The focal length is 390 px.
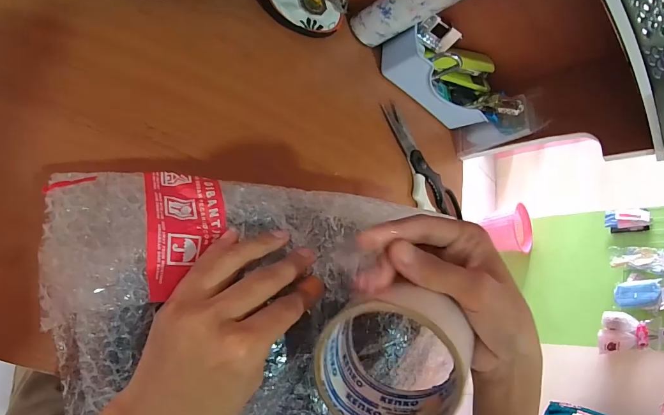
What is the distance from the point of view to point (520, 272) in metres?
1.827

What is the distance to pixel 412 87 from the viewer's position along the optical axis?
48.9 cm

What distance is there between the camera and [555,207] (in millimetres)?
1831

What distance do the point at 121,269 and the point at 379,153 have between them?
1.071ft

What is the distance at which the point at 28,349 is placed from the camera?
0.183 m

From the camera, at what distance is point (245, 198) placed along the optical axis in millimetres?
240

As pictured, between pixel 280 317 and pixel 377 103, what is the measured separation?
338 millimetres

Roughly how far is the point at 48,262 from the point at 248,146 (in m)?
0.208

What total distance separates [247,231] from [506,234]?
180.0cm

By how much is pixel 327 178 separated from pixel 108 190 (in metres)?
0.223

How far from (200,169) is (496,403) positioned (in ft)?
0.903

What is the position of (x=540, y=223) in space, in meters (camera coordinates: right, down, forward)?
(1.148, 0.032, 1.938)

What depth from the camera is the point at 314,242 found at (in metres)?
0.246

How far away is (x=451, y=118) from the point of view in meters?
0.528

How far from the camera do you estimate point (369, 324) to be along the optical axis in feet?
0.834

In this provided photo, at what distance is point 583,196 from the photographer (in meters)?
1.662

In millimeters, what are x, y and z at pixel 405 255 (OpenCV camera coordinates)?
(38, 24, 199)

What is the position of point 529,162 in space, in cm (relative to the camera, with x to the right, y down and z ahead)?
(109.5, -28.5, 197.6)
